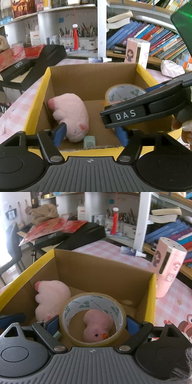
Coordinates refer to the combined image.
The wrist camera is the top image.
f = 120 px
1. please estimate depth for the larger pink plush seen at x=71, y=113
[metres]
0.223 m
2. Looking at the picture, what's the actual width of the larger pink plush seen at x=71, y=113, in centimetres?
6.4 cm
